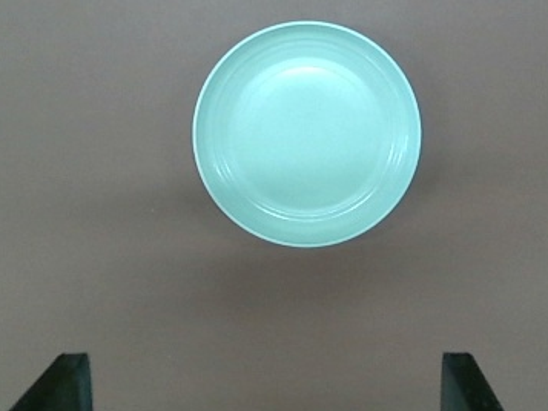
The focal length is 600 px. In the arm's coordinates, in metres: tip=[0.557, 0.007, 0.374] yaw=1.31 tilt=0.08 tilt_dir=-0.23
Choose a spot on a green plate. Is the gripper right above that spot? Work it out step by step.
Green plate: at (306, 126)
Going straight down, the gripper lands at: (292, 142)
Gap right in the picture ≈ 0.012 m
Gap up in the picture ≈ 0.014 m
Picture right, in the arm's axes = (cos(yaw), sin(yaw)) = (cos(1.31), sin(1.31)) = (0.258, 0.966)
Picture up, in the arm's axes = (-sin(yaw), cos(yaw)) = (-0.966, 0.258)
Move = gap right × picture right + gap up × picture up = 0.012 × (0.258, 0.966) + 0.014 × (-0.966, 0.258) = (-0.010, 0.015) m
Target = tip + move = (0.557, 0.007) + (-0.010, 0.015) = (0.547, 0.022) m
Distance to move = √((-0.010)² + 0.015²) = 0.018 m
Lined up (within 0.02 m)? 0.018 < 0.02, so yes
